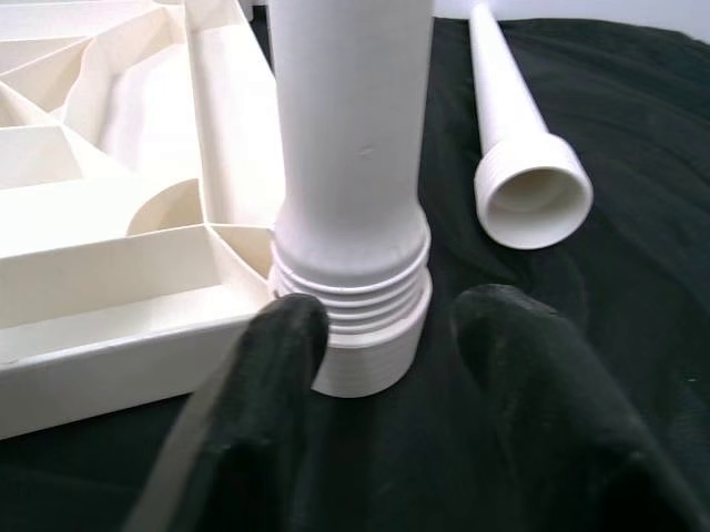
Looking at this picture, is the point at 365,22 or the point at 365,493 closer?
the point at 365,22

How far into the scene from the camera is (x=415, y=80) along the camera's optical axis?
0.287 feet

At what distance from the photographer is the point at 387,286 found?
112mm

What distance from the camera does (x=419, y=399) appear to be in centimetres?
14.1

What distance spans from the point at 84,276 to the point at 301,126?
108 mm

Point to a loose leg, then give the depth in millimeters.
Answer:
(521,166), 172 millimeters

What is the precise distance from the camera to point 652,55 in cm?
35.1

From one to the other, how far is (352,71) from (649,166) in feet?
0.77

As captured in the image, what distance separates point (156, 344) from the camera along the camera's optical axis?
118 millimetres

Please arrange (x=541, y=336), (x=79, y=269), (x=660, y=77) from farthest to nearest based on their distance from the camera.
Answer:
(x=660, y=77) > (x=79, y=269) > (x=541, y=336)

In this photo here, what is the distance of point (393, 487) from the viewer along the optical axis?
0.395 ft

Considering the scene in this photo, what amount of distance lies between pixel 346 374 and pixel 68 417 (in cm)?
8.1

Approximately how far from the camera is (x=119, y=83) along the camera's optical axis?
1.049ft

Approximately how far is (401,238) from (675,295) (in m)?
0.14

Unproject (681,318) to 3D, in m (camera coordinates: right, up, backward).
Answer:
(0.124, -0.023, -0.170)

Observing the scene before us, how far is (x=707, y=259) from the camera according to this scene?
193mm

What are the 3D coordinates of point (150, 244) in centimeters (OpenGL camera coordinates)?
(-7.0, 0.5, -15.1)

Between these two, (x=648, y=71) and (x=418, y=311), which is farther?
(x=648, y=71)
